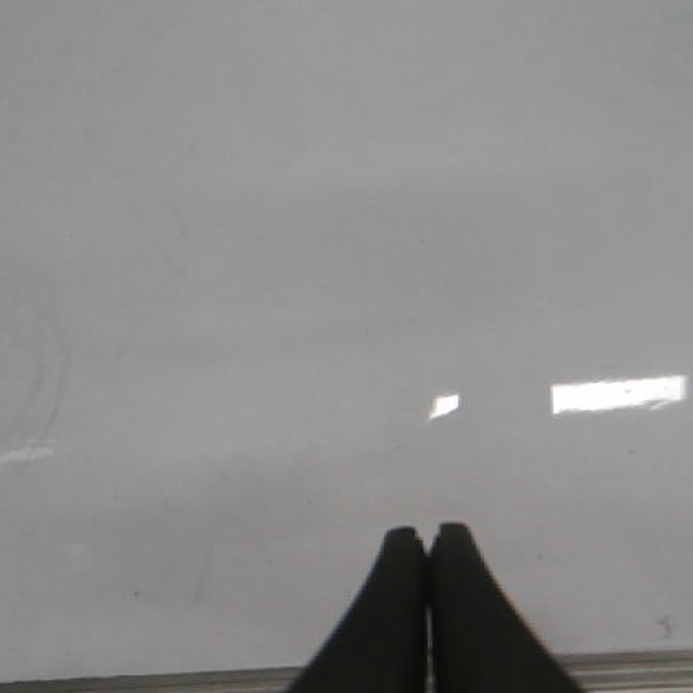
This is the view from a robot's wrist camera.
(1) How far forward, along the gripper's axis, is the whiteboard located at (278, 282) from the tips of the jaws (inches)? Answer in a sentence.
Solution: Counting only the direction the gripper points, the whiteboard located at (278, 282) is ahead of the jaw tips by 3.5 in.
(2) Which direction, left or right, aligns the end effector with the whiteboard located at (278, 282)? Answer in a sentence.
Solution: With the gripper as reference, the whiteboard located at (278, 282) sits to the left.
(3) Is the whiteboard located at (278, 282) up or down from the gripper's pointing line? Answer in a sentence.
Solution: In the gripper's own frame, the vertical direction toward the whiteboard located at (278, 282) is up.
